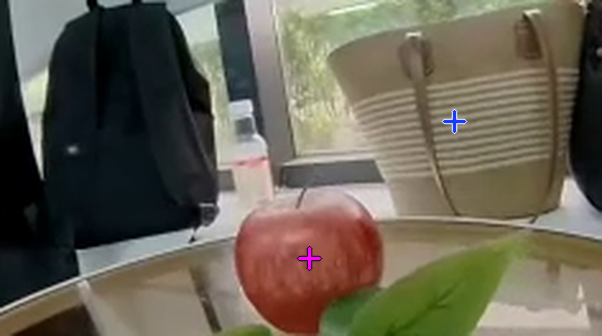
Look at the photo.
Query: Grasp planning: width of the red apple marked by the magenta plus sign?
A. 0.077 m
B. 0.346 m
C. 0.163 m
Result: A
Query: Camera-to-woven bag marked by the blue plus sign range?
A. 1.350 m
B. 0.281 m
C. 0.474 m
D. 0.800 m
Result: C
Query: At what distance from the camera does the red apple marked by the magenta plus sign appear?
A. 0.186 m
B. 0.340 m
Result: A
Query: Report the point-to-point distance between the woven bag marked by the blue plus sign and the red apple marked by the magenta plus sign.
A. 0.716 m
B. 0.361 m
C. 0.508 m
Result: B
